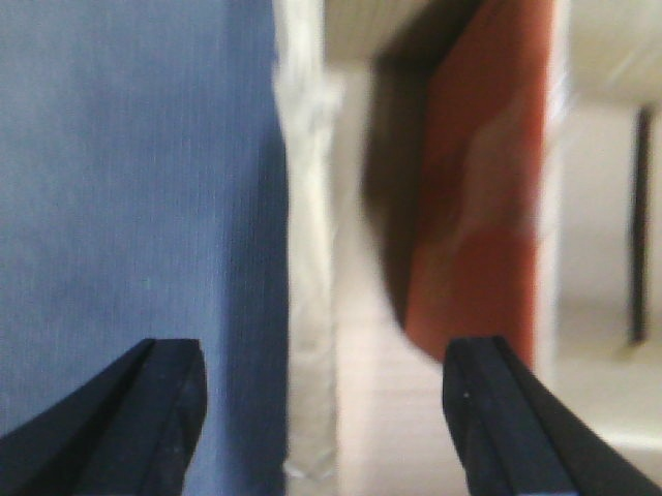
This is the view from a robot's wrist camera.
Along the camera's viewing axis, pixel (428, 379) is 0.27 m out.
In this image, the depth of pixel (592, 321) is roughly 0.28 m.
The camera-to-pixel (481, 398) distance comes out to 0.09 m.
